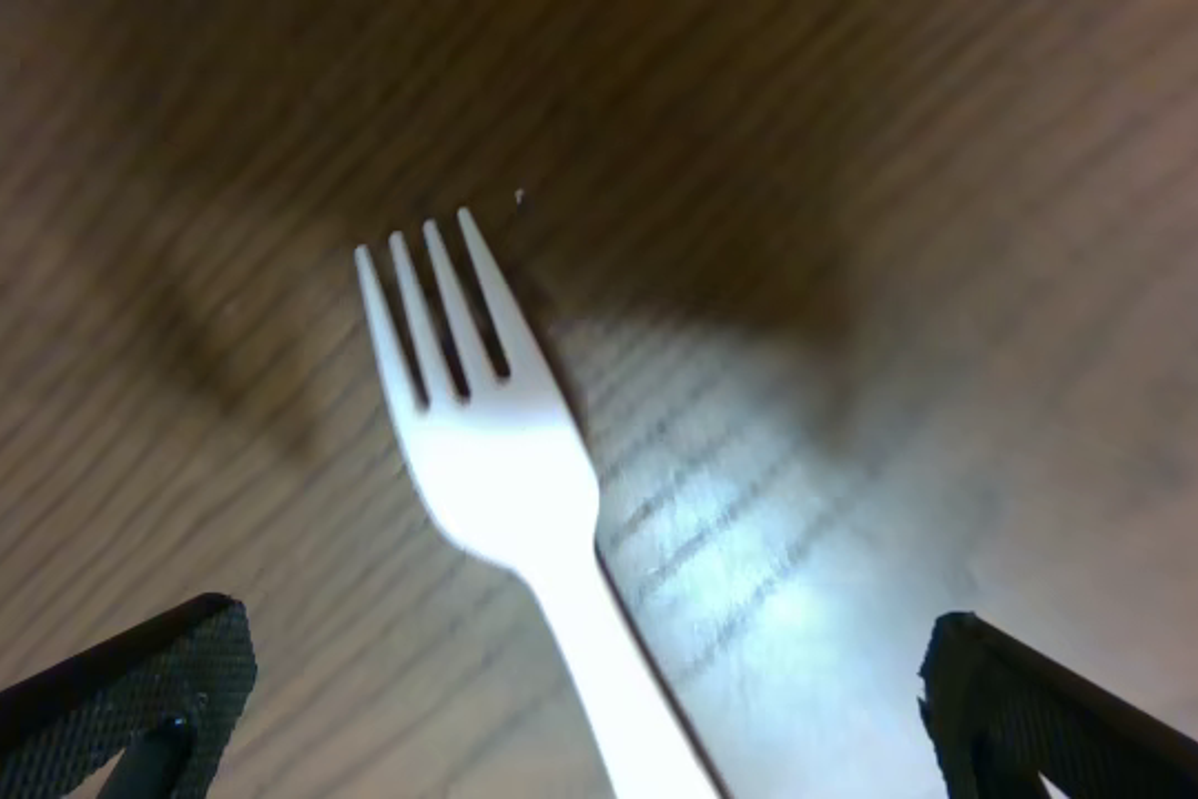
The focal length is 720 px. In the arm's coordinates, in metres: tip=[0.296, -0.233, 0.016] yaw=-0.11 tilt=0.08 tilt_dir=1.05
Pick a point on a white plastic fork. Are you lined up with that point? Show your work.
White plastic fork: at (491, 442)
Where the gripper would land: (576, 562)
Gap right in the image ≈ -0.012 m
Gap up in the image ≈ 0.022 m
Image right, in the arm's axes = (cos(yaw), sin(yaw)) = (cos(-0.11), sin(-0.11)) = (0.994, -0.110)
Image up, in the arm's axes = (-sin(yaw), cos(yaw)) = (0.110, 0.994)
Move = gap right * image right + gap up * image up = -0.012 * (0.994, -0.110) + 0.022 * (0.110, 0.994) = (-0.010, 0.023) m
Target = tip + move = (0.296, -0.233) + (-0.010, 0.023) = (0.286, -0.210) m
Distance to move = sqrt((-0.010)^2 + 0.023^2) = 0.025 m
Lined up (within 0.02 m)? 0.025 >= 0.02, so no
